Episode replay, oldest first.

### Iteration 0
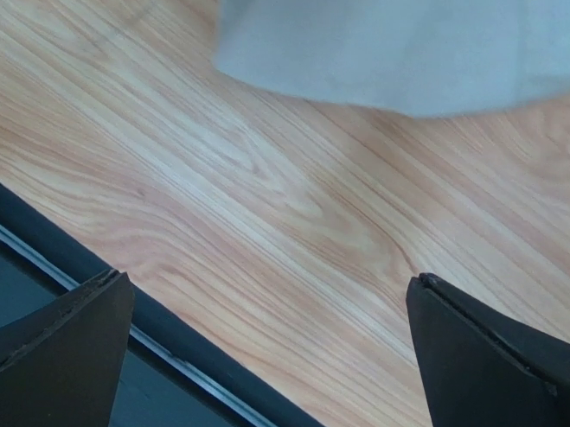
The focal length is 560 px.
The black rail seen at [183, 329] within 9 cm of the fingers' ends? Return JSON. {"value": false}

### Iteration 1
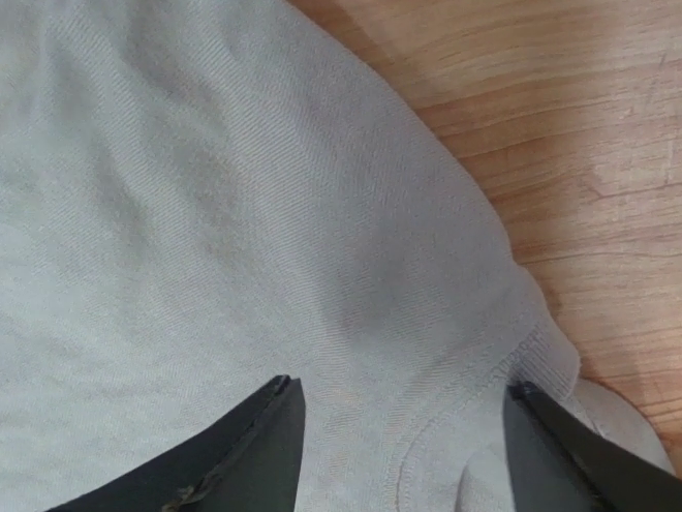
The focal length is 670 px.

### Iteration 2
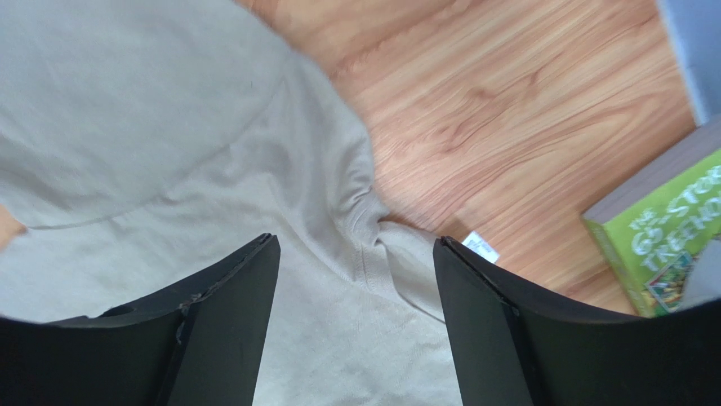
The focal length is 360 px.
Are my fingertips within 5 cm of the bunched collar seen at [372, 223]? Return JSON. {"value": false}

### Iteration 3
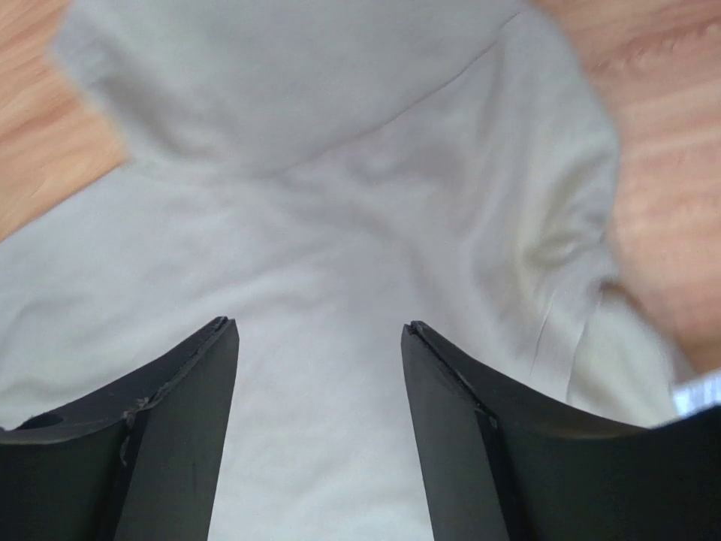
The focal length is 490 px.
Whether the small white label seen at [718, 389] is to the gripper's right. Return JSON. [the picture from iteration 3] {"value": true}
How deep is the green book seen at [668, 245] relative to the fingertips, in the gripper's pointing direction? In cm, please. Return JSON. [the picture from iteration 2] {"value_cm": 7}
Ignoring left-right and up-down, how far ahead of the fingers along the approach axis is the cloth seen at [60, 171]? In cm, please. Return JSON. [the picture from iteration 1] {"value_cm": 5}
